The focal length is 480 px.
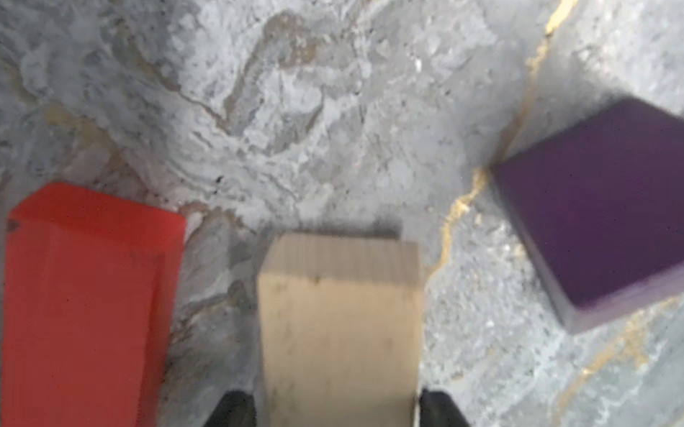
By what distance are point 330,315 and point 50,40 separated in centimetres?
7.1

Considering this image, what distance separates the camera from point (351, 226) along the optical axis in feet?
0.331

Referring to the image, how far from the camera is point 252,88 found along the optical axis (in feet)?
0.295

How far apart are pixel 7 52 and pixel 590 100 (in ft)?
0.364

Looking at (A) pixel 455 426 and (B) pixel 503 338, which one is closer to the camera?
(A) pixel 455 426

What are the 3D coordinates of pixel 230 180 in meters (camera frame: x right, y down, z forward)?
(-0.023, -0.007, 0.098)

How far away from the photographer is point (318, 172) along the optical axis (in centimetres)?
9.6

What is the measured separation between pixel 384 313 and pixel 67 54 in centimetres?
7.4

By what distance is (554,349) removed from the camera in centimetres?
11.0

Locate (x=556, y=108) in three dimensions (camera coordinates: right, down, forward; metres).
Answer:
(0.040, -0.019, 0.089)

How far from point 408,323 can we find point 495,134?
3.7cm

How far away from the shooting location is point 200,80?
90mm

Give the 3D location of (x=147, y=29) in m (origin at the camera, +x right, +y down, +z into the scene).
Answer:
(-0.036, -0.032, 0.086)

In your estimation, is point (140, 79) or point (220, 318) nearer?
point (140, 79)

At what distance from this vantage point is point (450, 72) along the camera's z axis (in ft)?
0.285

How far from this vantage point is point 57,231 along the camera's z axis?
0.088 meters

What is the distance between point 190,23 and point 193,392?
0.266 feet

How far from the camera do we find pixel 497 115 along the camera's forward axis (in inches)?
3.53

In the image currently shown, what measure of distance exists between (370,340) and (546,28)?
0.060 m

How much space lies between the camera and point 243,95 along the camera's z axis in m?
0.091

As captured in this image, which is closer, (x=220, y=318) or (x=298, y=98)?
(x=298, y=98)
